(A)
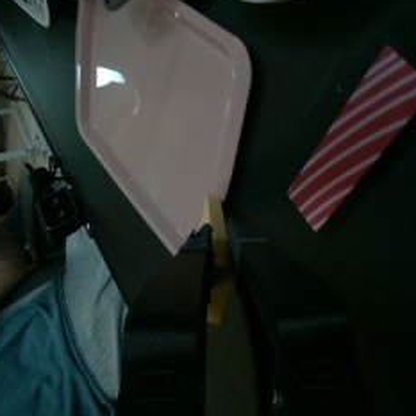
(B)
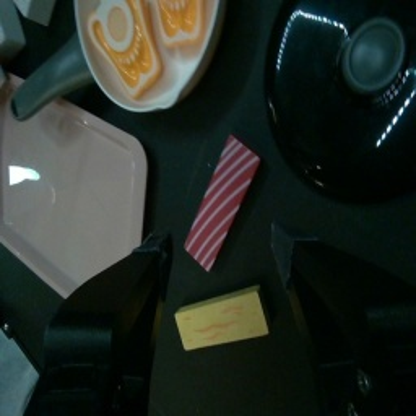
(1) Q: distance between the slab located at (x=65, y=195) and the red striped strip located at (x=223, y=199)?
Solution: 17.6 centimeters.
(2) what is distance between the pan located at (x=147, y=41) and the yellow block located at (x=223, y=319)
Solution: 15.4 centimeters.
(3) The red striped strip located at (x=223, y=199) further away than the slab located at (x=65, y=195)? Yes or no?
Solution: No.
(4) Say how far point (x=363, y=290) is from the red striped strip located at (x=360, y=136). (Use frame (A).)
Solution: 6.3 centimeters.
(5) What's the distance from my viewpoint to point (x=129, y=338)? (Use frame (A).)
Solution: 7.1 centimeters.
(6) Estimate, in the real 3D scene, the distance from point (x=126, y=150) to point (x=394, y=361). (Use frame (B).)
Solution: 20.2 centimeters.
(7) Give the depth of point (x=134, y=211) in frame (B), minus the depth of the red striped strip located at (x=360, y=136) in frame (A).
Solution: 7.6 centimeters.
